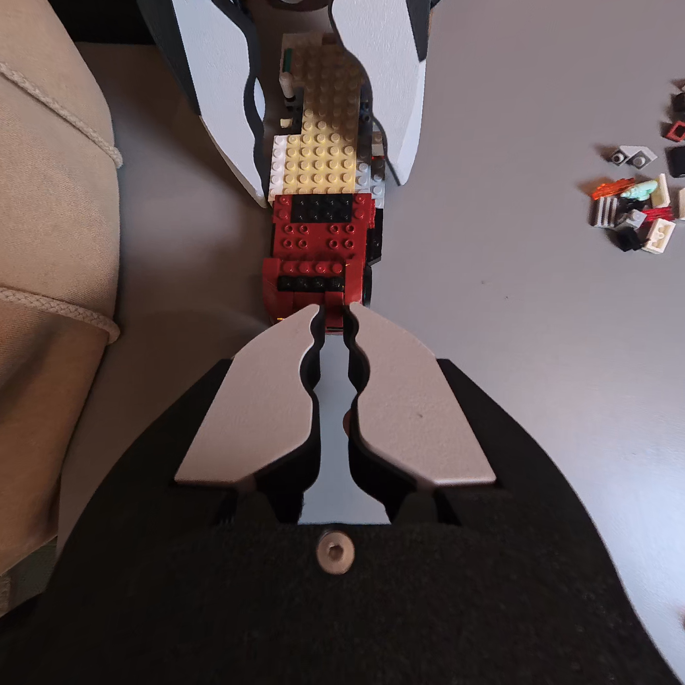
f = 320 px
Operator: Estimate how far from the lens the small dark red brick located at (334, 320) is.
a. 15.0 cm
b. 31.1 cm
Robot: a
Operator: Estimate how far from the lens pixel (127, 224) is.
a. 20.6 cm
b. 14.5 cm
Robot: a
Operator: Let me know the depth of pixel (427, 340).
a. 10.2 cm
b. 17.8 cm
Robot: b
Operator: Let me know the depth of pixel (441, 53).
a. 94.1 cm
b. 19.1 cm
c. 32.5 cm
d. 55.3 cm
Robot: b
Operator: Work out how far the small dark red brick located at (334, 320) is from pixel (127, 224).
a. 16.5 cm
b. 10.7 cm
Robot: a
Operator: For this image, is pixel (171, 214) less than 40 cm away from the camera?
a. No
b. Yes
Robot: b
